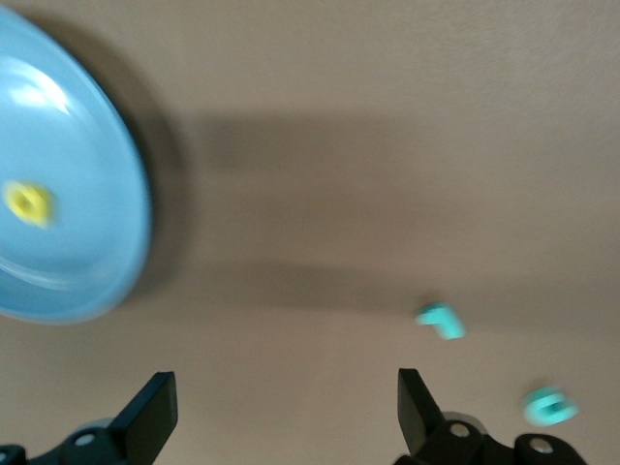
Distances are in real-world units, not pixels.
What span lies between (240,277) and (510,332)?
0.586ft

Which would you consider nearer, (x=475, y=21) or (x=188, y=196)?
(x=475, y=21)

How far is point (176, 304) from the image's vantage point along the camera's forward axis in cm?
27.2

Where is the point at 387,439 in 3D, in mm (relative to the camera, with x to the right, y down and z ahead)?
(57, 156, 288)

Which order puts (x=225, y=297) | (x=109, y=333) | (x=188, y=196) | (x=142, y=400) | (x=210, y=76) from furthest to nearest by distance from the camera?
(x=109, y=333) → (x=225, y=297) → (x=188, y=196) → (x=210, y=76) → (x=142, y=400)

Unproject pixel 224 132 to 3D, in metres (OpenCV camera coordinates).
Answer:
(-0.052, -0.061, 0.220)

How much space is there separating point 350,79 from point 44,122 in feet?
0.625

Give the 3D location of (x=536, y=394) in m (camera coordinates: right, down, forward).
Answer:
(0.150, 0.106, 0.250)

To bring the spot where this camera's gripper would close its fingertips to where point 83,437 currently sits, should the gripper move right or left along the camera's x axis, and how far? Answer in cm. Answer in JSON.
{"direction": "left", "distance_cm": 5.3}

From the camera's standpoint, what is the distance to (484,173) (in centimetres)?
20.5

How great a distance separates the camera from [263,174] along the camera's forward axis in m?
0.225

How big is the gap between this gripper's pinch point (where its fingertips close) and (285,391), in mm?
135

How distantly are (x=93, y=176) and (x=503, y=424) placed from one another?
32.7 cm

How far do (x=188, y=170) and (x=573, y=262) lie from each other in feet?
0.771

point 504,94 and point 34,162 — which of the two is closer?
point 504,94

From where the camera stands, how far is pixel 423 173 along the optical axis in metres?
0.210

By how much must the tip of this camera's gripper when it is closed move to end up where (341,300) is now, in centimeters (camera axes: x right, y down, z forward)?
(2.9, -2.0, 8.4)

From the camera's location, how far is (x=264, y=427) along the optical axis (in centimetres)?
30.4

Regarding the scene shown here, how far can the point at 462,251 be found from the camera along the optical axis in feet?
0.732

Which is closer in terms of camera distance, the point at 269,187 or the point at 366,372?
the point at 269,187

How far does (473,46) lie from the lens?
0.603 feet

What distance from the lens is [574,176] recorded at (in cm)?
19.8

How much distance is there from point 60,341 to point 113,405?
0.237ft

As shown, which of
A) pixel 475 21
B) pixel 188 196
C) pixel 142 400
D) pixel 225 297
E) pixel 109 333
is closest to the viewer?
pixel 142 400

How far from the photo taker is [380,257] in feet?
0.765

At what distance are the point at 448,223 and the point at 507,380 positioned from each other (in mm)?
122

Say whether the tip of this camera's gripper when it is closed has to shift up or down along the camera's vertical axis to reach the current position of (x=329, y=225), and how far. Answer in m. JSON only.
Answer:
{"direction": "up", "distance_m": 0.069}
